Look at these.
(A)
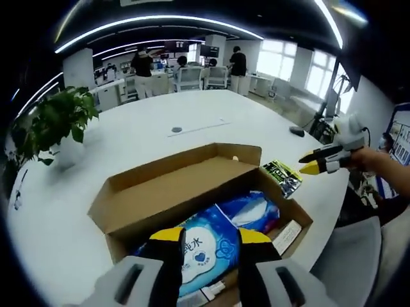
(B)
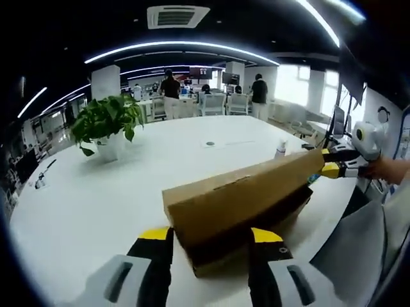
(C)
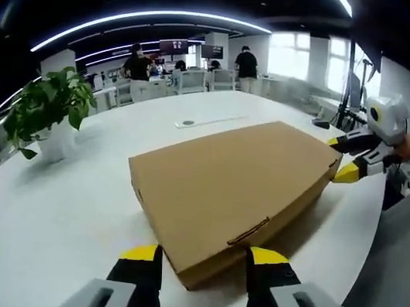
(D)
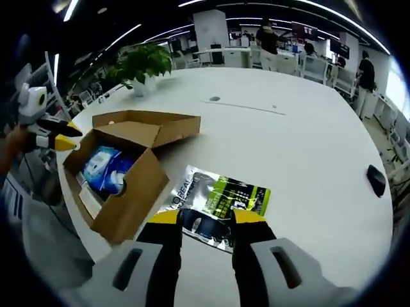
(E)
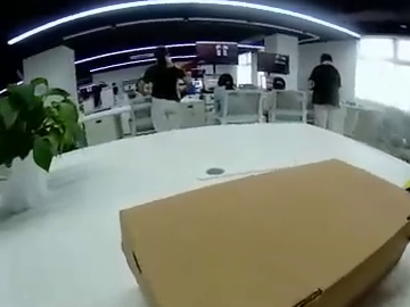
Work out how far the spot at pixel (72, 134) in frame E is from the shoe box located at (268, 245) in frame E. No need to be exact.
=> 551 mm.
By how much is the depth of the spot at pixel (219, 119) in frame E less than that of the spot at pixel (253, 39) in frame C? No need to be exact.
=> 1808 mm.
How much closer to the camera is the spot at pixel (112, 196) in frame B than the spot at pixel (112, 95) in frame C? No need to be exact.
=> 2367 mm.
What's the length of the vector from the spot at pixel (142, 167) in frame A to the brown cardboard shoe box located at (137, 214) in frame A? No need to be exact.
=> 141 mm.
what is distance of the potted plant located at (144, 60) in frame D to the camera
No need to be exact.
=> 503 mm.
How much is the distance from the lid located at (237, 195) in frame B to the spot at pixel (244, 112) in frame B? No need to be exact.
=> 3506 mm.
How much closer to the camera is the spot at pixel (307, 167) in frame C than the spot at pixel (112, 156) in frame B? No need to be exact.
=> 322 mm.
